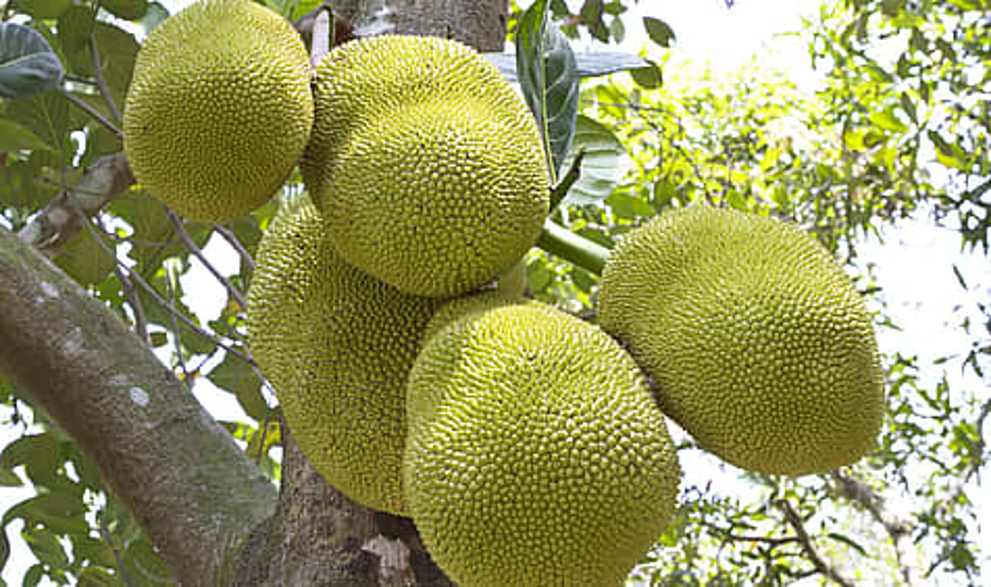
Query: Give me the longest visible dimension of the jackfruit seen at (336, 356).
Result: 0.9 feet
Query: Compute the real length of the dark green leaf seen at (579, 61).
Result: 0.5 feet
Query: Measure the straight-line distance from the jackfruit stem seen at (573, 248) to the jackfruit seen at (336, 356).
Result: 0.8 feet
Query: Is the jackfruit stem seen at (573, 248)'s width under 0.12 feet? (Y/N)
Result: Y
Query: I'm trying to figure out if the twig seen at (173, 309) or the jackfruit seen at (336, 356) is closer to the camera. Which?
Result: The jackfruit
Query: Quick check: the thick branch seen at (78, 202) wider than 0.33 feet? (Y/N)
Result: N
